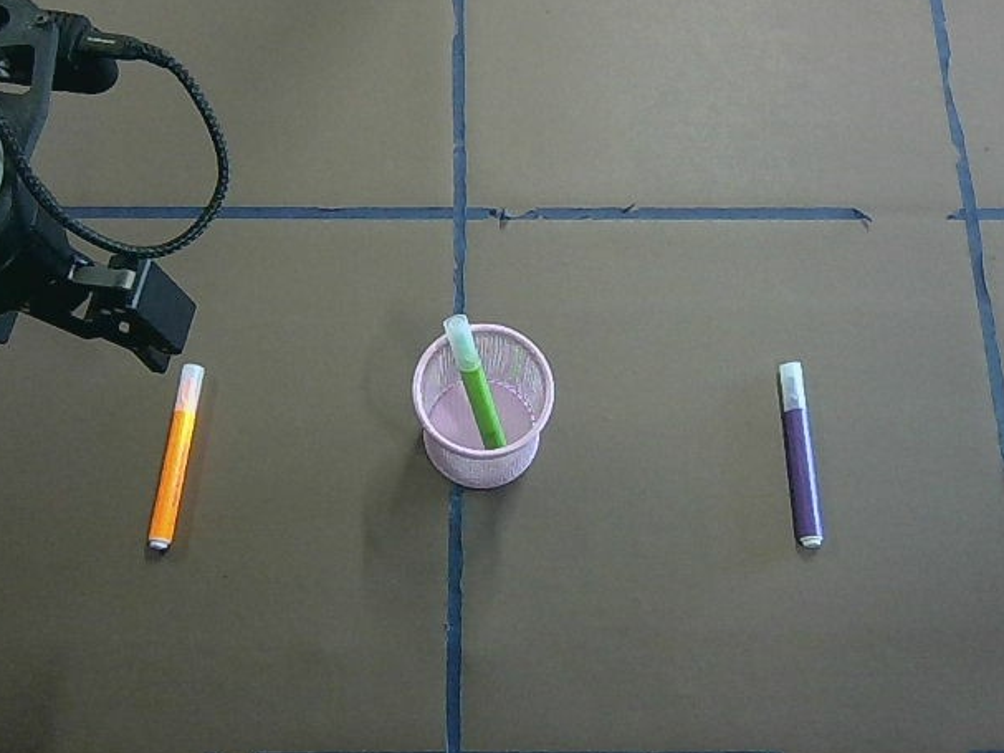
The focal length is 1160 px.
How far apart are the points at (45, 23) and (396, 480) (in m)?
0.42
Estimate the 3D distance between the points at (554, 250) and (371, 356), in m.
0.16
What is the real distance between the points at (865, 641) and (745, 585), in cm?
8.9
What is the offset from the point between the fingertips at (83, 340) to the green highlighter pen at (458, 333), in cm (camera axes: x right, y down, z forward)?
20.0, -0.6, 12.8
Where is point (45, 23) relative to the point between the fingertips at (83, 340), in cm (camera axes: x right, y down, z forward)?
2.9, -13.4, -13.1
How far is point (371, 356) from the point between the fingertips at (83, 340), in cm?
26.6
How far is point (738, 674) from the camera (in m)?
0.78
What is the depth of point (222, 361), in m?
0.86
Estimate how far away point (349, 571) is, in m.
0.80
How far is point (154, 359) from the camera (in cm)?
60.0
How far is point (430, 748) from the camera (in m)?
0.76
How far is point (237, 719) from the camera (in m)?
0.76
